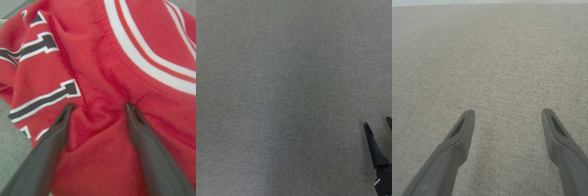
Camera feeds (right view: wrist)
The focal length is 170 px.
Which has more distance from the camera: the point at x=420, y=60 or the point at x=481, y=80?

point at x=420, y=60

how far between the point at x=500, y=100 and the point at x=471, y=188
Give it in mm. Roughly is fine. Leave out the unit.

75

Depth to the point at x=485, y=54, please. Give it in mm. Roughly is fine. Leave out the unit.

200

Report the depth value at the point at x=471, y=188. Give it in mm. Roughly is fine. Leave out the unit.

112

